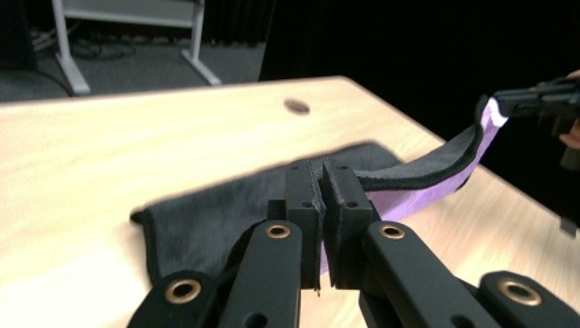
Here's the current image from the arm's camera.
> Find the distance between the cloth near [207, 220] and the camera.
It's 27.5 cm away.
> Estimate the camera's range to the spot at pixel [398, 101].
Somewhere near 110.5 cm.
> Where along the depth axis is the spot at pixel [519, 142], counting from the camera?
Maybe 87.1 cm.
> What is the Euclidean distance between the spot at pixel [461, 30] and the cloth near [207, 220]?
About 98.2 cm.
